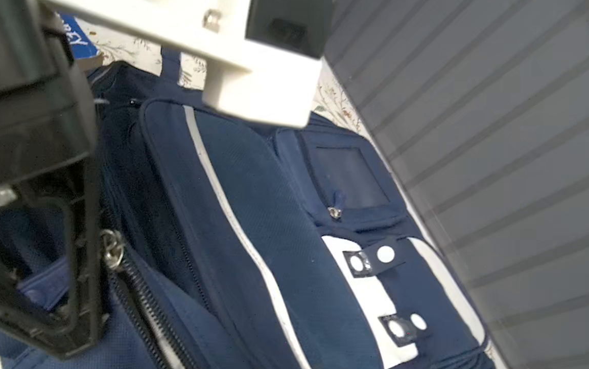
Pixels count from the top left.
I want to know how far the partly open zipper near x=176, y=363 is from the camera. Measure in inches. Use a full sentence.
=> The estimated depth of the partly open zipper near x=176, y=363 from the camera is 4.8 inches.
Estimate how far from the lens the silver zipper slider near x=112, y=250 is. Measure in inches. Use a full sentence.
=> The picture puts the silver zipper slider near x=112, y=250 at a depth of 4.4 inches.
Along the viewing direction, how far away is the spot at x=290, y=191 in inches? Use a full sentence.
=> The range from the camera to the spot at x=290, y=191 is 10.6 inches.
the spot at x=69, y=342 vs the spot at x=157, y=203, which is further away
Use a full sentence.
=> Of the pair the spot at x=69, y=342 and the spot at x=157, y=203, the one farther out is the spot at x=157, y=203.
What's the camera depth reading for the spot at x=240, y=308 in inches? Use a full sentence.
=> The z-distance from the camera to the spot at x=240, y=308 is 7.1 inches.
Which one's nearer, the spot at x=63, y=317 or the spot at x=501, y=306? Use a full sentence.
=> The spot at x=63, y=317 and the spot at x=501, y=306 differ in depth, and the closer of them is the spot at x=63, y=317.
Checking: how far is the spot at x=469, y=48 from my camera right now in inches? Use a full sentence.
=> Seen from the camera, the spot at x=469, y=48 lies at a depth of 22.8 inches.
